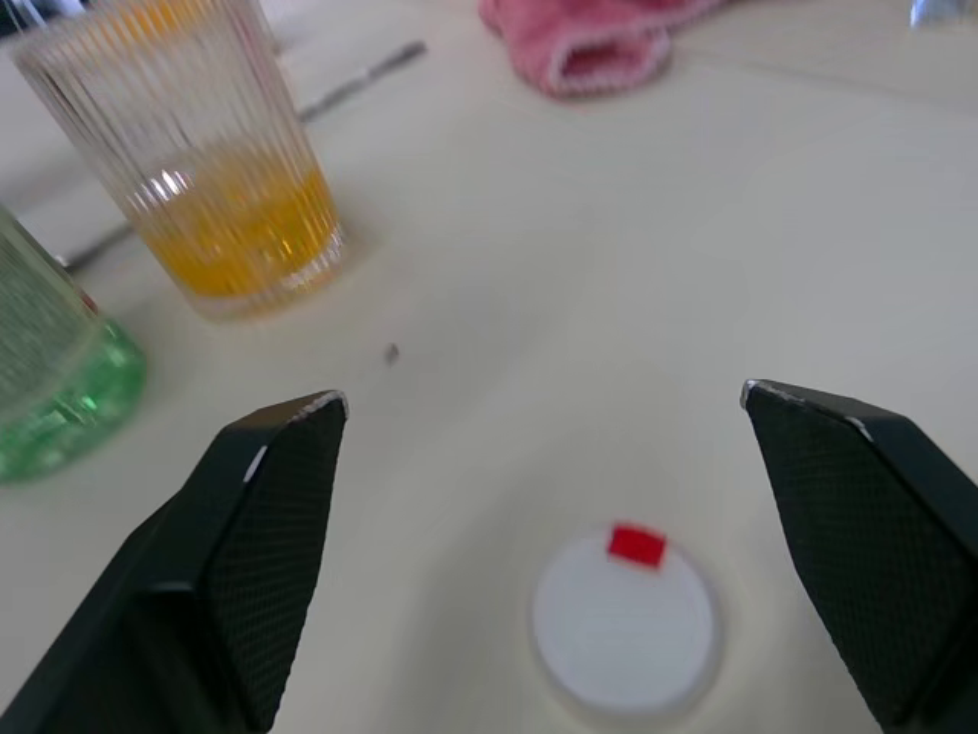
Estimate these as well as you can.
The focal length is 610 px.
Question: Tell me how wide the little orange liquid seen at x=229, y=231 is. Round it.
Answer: About 6 cm

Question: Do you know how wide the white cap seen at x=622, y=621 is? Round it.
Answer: About 4 cm

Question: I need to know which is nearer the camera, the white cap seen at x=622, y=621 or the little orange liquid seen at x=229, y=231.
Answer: The white cap

